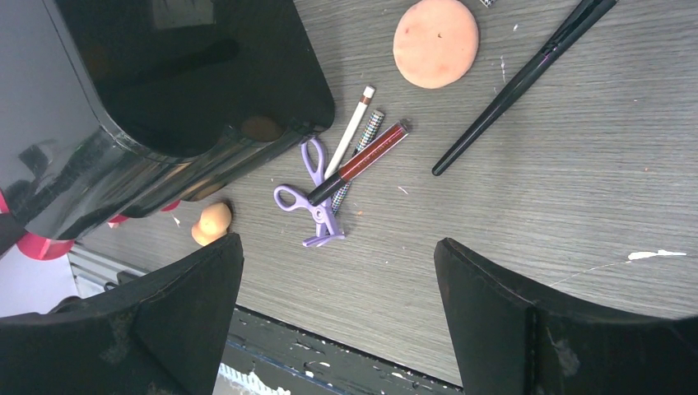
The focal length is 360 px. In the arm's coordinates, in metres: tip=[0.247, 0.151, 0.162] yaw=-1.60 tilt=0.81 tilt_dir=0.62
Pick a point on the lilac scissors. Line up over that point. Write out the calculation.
Lilac scissors: at (328, 232)
Where the gripper would land: (446, 182)
Gap right in the picture ≈ -0.104 m
Gap up in the picture ≈ -0.057 m
Picture right, in the arm's axes = (cos(yaw), sin(yaw)) = (cos(-1.60), sin(-1.60)) = (-0.029, -1.000)
Picture up, in the arm's axes = (-sin(yaw), cos(yaw)) = (1.000, -0.029)
Move = gap right × picture right + gap up × picture up = -0.104 × (-0.029, -1.000) + (-0.057) × (1.000, -0.029) = (-0.054, 0.106) m
Goal = tip + move = (0.247, 0.151) + (-0.054, 0.106) = (0.193, 0.257) m
Distance to move = √((-0.054)² + 0.106²) = 0.119 m
Lined up before moving (within 0.02 m)? 0.119 ≥ 0.02, so no
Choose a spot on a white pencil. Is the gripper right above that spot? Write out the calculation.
White pencil: at (369, 90)
Where the gripper would land: (446, 182)
Gap right in the picture ≈ -0.063 m
Gap up in the picture ≈ 0.068 m
Picture right, in the arm's axes = (cos(yaw), sin(yaw)) = (cos(-1.60), sin(-1.60)) = (-0.029, -1.000)
Picture up, in the arm's axes = (-sin(yaw), cos(yaw)) = (1.000, -0.029)
Move = gap right × picture right + gap up × picture up = -0.063 × (-0.029, -1.000) + 0.068 × (1.000, -0.029) = (0.070, 0.061) m
Goal = tip + move = (0.247, 0.151) + (0.070, 0.061) = (0.317, 0.212) m
Distance to move = √(0.070² + 0.061²) = 0.093 m
Lined up (within 0.02 m)? 0.093 ≥ 0.02, so no
